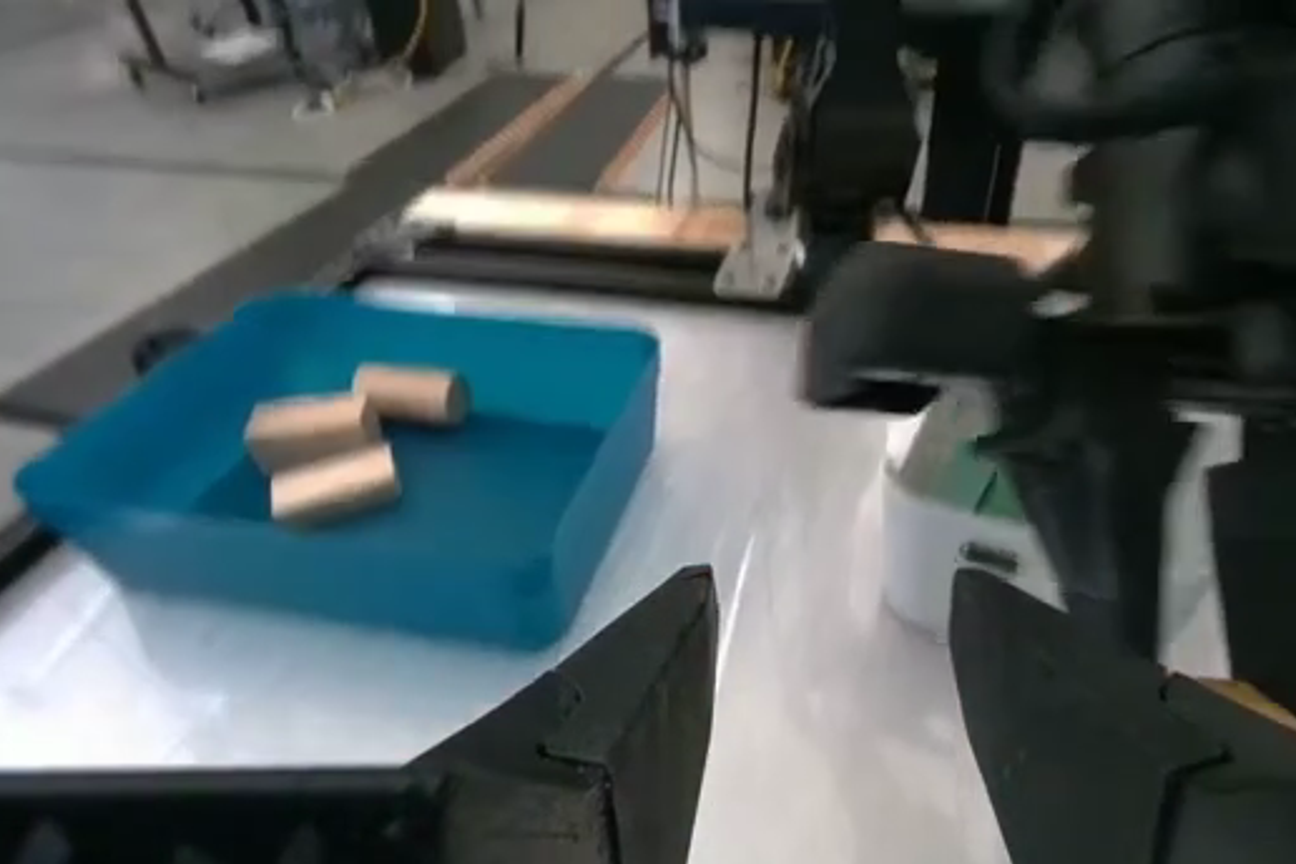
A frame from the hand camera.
Between the tan block at [345, 486] and the image centre, which has the smaller pixel x-coordinate, the object or the centre?
A: the object
B: the centre
A

Before grasping, the arm should get the tan block at [345, 486] into the image centre. Should the camera yaw left or right?
A: left
B: right
A

Should the robot plan a wider path for the blue bin at [468, 563] than for the tan block at [345, 486]?
A: yes
B: no
A

